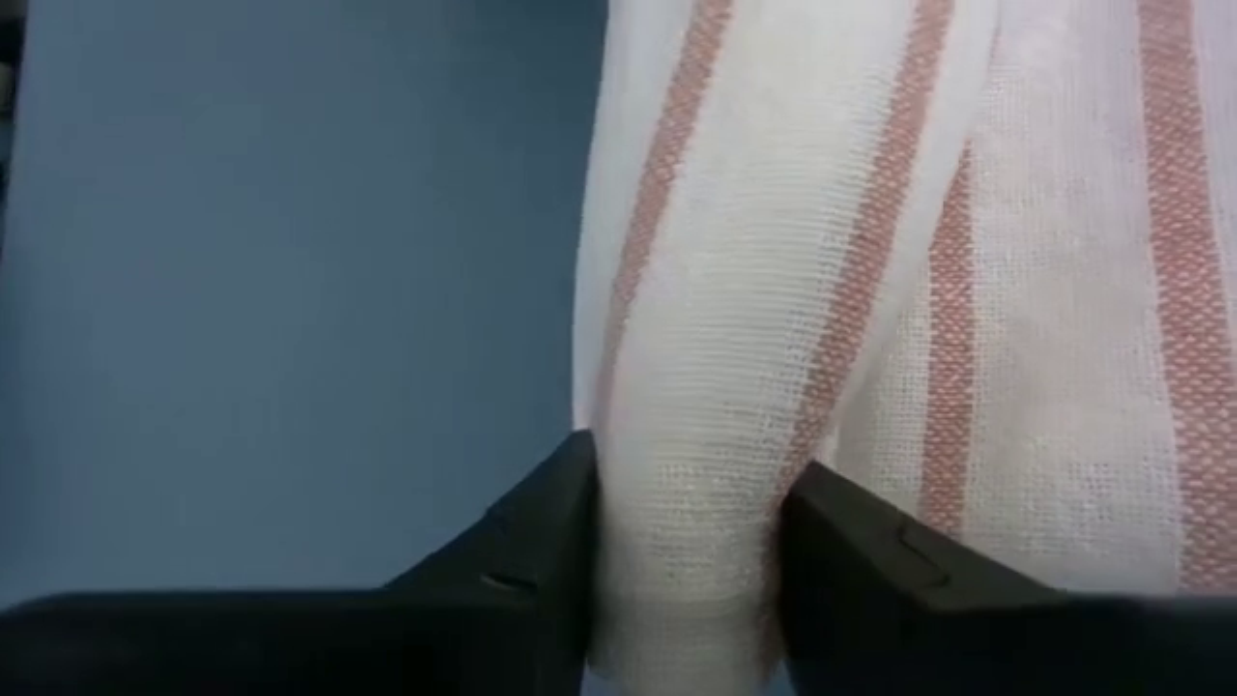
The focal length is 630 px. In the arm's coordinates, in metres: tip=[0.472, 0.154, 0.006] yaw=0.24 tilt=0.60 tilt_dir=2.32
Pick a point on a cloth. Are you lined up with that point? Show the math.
Cloth: pixel (687, 474)
Where the gripper would land if lowered vertically: (682, 457)
Error right in the picture ≈ 0.007 m
Error up in the picture ≈ -0.002 m
Picture right, in the arm's axes = (cos(yaw), sin(yaw)) = (cos(0.24), sin(0.24)) = (0.971, 0.238)
Picture up, in the arm's axes = (-sin(yaw), cos(yaw)) = (-0.238, 0.971)
Move = error right · picture right + error up · picture up = 0.007 · (0.971, 0.238) + (-0.002) · (-0.238, 0.971) = (0.007, 0.000) m
Goal = tip + move = (0.472, 0.154) + (0.007, 0.000) = (0.479, 0.154) m
Length of the move = √(0.007² + 0.000²) = 0.007 m
Lined up (within 0.02 m)? 0.007 < 0.02, so yes
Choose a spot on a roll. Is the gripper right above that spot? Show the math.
Roll: pixel (1083, 290)
Where the gripper would land if lowered vertically: (682, 457)
Error right in the picture ≈ 0.068 m
Error up in the picture ≈ 0.028 m
Picture right, in the arm's axes = (cos(yaw), sin(yaw)) = (cos(0.24), sin(0.24)) = (0.971, 0.238)
Picture up, in the arm's axes = (-sin(yaw), cos(yaw)) = (-0.238, 0.971)
Move = error right · picture right + error up · picture up = 0.068 · (0.971, 0.238) + 0.028 · (-0.238, 0.971) = (0.059, 0.043) m
Goal = tip + move = (0.472, 0.154) + (0.059, 0.043) = (0.531, 0.197) m
Length of the move = √(0.059² + 0.043²) = 0.073 m
Lined up (within 0.02 m)? 0.073 ≥ 0.02, so no
